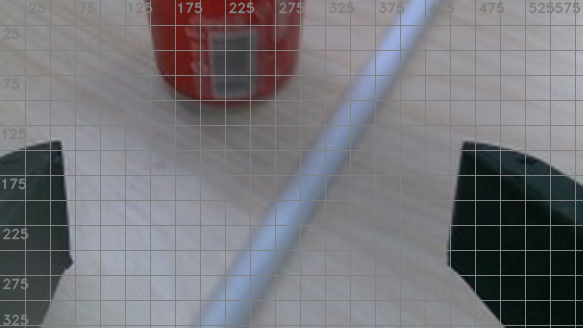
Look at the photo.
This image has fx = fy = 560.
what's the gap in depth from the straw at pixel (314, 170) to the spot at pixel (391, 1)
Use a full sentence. The depth gap between the straw at pixel (314, 170) and the farther spot at pixel (391, 1) is 5.3 cm.
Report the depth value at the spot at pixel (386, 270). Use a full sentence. The spot at pixel (386, 270) is at a depth of 18.3 cm.
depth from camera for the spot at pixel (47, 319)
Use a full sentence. Looking through the camera, the spot at pixel (47, 319) is about 16.4 cm away.
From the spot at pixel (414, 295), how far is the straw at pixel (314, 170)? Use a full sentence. The 3D distance between the spot at pixel (414, 295) and the straw at pixel (314, 170) comes to 5.2 cm.
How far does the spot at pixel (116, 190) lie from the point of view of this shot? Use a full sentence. The spot at pixel (116, 190) has a depth from the camera of 19.0 cm.
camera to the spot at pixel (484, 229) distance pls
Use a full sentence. The camera is separated from the spot at pixel (484, 229) by 9.9 cm.
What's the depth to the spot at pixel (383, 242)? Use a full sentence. Measured from the camera, the spot at pixel (383, 242) is 18.8 cm away.
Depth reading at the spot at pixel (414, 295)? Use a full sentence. From the viewpoint of this photo, the spot at pixel (414, 295) is 17.9 cm away.
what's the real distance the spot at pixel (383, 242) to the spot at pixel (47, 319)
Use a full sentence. The straight-line distance between the spot at pixel (383, 242) and the spot at pixel (47, 319) is 10.9 cm.
